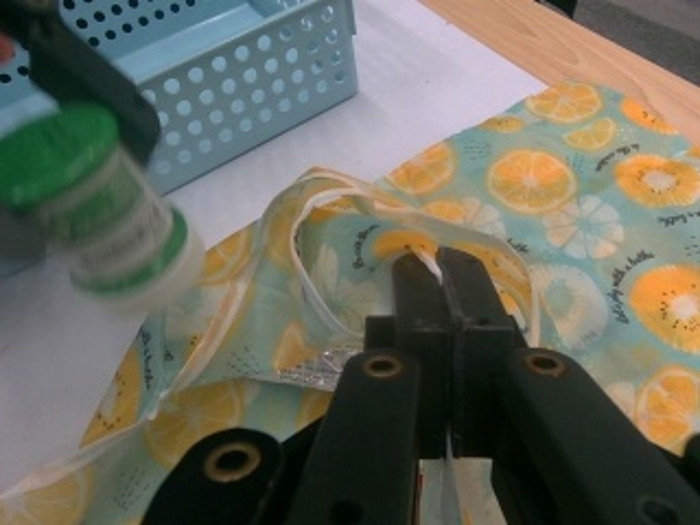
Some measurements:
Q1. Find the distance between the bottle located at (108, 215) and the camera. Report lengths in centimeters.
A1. The depth is 12.8 cm.

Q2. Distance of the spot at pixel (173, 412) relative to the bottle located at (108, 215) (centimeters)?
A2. I'd say 11.5 cm.

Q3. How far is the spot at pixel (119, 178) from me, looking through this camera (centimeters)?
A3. 12.9 cm.

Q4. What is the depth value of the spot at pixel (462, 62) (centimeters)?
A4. Somewhere near 35.9 cm.

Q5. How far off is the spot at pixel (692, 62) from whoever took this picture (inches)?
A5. Roughly 47.5 in.

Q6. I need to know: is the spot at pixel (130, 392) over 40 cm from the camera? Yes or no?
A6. no

